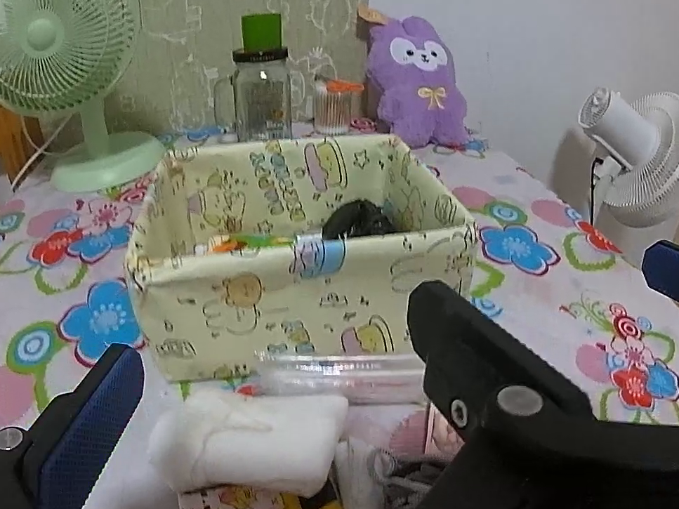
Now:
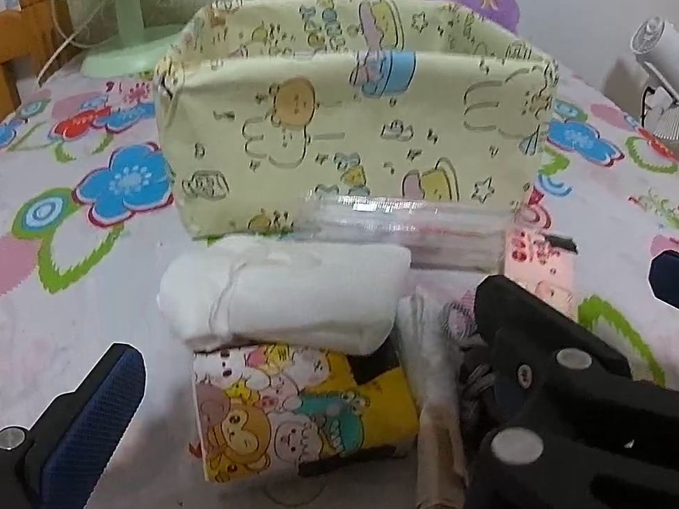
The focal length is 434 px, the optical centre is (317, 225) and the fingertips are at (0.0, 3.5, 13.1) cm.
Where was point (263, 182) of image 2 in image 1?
[223, 345]
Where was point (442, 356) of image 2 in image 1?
[368, 493]
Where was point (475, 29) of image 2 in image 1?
[410, 172]
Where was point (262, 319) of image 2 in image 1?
[230, 474]
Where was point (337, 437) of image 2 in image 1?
out of view
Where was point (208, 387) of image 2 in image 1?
out of view
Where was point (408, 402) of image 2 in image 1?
out of view
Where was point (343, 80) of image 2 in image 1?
[283, 270]
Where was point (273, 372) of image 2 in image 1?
[241, 507]
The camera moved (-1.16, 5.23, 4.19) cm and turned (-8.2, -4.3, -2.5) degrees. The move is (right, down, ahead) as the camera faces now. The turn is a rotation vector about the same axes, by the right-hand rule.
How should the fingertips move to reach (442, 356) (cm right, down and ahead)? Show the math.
Match in image 1: (368, 493)
Lens distortion: too large to triangulate
Depth by eye ≈ 14.2 cm
Right of the camera ≈ 4.4 cm
Down from the camera ≈ 4.6 cm
Offset = (right, down, depth) - fingertips = (4.4, 4.6, 14.2) - (0.0, 3.5, 13.1) = (4.4, 1.1, 1.1) cm
Between the fingers? maybe
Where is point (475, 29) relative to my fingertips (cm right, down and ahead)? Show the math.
Match in image 1: (410, 172)
Lens distortion: too large to triangulate
Depth by eye ≈ 25.7 cm
Right of the camera ≈ 10.7 cm
Down from the camera ≈ -13.2 cm
Offset = (right, down, depth) - fingertips = (10.7, -13.2, 25.7) - (0.0, 3.5, 13.1) = (10.7, -16.7, 12.6) cm
Between the fingers? no
